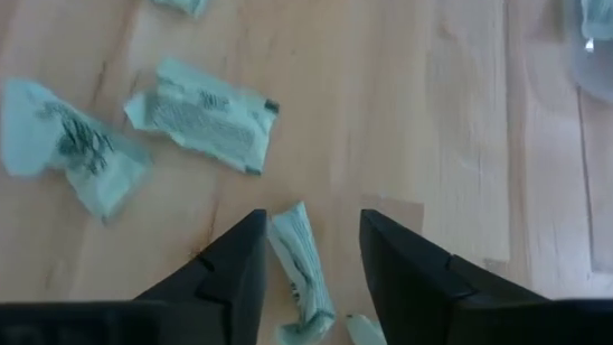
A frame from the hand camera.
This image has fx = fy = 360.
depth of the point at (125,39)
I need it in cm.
I'd say 14.5 cm.
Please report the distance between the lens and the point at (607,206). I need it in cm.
Approximately 18.6 cm.
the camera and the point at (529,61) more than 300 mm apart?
No
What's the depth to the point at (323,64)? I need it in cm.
I'd say 16.4 cm.
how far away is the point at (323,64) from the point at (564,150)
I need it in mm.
Around 128 mm.
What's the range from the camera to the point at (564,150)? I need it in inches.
About 7.4 in.
